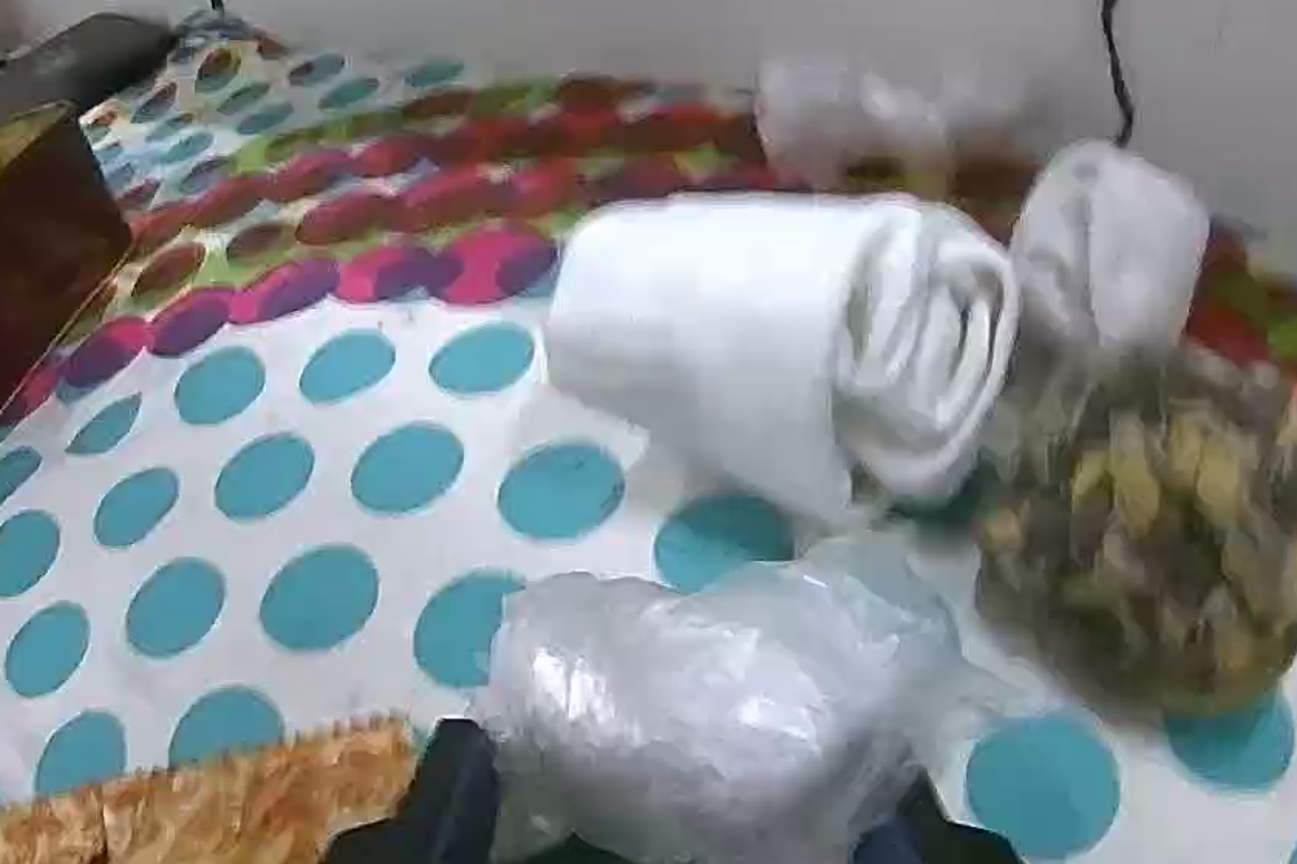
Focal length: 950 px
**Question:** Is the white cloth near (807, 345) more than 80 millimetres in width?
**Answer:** No.

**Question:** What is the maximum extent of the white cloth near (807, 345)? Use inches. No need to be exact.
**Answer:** 3

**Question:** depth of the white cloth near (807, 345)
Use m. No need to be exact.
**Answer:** 0.13

